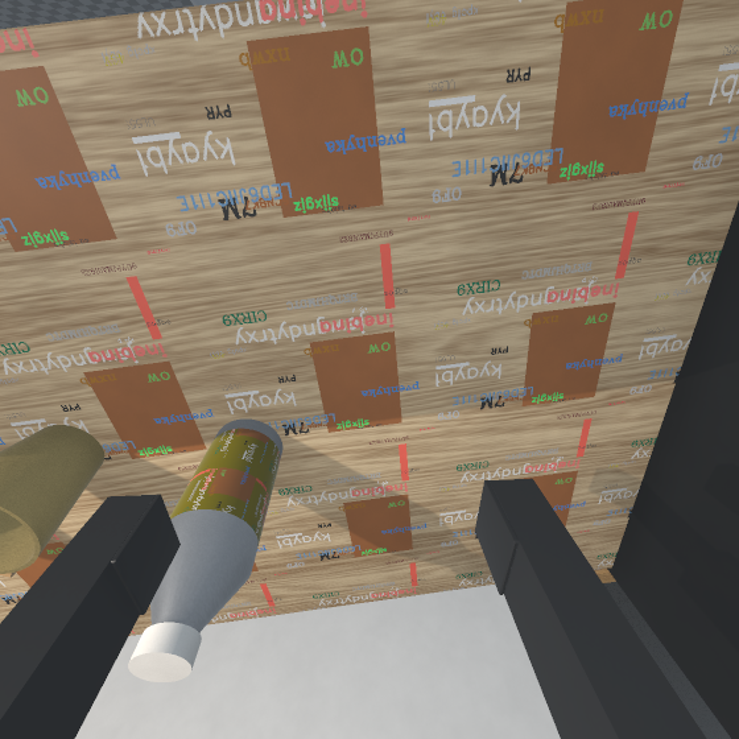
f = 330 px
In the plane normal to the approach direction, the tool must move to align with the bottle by 8.0 cm left and 10.1 cm down.
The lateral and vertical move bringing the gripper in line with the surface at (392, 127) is 3.7 cm right and 13.0 cm up.
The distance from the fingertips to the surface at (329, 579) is 39.8 cm.
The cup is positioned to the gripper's left.
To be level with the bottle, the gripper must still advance 6.5 cm.
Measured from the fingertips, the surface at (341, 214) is 20.8 cm away.
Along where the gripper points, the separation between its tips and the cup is 12.1 cm.
